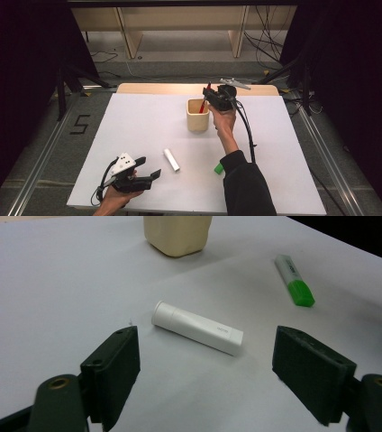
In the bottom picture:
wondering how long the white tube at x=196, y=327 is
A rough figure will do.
approximately 88 mm
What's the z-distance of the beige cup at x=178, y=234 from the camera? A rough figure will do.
approximately 268 mm
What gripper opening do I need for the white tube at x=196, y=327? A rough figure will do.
approximately 24 mm
